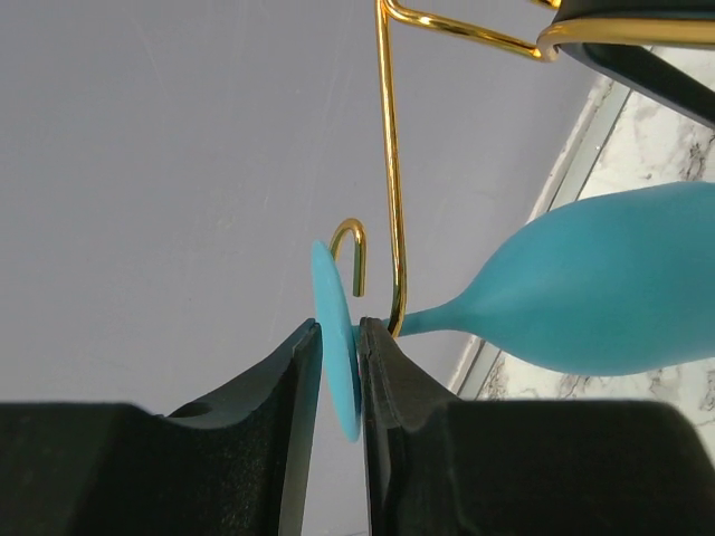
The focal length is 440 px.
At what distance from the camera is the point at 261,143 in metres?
0.294

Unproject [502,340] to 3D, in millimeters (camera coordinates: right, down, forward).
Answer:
(53, 25, 166)

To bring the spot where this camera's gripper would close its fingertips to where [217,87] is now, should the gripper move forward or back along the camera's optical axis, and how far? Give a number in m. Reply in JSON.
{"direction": "forward", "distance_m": 0.117}

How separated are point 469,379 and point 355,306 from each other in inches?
7.36

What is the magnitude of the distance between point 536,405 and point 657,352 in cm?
15.3

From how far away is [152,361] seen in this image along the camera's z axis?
338 mm

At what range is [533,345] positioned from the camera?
6.35 inches

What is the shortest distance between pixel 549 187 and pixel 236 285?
0.305 m

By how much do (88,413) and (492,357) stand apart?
47.7cm

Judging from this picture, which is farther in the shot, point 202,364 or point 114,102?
point 202,364

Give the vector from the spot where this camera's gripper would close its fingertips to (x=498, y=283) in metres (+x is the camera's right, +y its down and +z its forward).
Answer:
(0.059, -0.015, 0.017)

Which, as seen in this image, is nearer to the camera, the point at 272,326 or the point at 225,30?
the point at 225,30

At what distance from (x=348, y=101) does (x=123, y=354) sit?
24.8 centimetres

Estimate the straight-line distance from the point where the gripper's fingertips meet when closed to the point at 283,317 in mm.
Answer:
233

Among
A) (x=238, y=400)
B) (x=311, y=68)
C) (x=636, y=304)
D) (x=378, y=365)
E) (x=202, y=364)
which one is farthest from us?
(x=202, y=364)

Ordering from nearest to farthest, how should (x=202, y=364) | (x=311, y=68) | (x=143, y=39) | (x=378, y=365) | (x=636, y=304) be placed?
(x=378, y=365)
(x=636, y=304)
(x=143, y=39)
(x=311, y=68)
(x=202, y=364)

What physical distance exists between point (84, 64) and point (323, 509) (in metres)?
0.527

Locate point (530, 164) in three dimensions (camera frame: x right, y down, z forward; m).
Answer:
(0.159, -0.103, 0.411)

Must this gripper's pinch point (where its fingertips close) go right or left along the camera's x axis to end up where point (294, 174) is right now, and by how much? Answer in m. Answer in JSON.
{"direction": "left", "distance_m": 0.041}

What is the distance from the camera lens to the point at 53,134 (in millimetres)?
241

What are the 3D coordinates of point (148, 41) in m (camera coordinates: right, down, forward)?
(-0.118, -0.129, 0.240)

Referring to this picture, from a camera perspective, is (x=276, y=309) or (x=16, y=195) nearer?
(x=16, y=195)

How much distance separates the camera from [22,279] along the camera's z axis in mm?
269

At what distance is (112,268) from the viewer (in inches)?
11.42

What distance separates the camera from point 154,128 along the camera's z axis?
26.3 centimetres

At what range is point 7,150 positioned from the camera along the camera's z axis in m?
0.236

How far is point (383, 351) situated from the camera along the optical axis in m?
0.110
